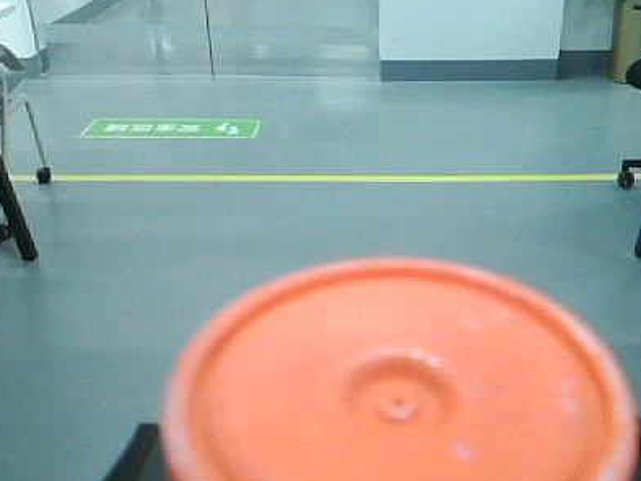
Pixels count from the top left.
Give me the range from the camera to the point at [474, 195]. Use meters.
2.88
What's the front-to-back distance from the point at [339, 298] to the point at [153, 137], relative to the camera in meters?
3.51
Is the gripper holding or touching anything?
Can't tell, no clear gripper contact visible
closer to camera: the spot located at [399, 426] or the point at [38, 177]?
spot located at [399, 426]
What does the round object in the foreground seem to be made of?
Plastic, by the look of it
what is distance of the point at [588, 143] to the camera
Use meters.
3.38
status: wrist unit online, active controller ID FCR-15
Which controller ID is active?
FCR-15
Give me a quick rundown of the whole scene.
A round orange object with a raised rim fills the lower foreground, over a smooth grey-green floor. A yellow line runs across the floor with a green marking with white symbols beyond it, and parts of chairs or stands show at both sides. Glass panels and a white wall section with a dark base are at the back.
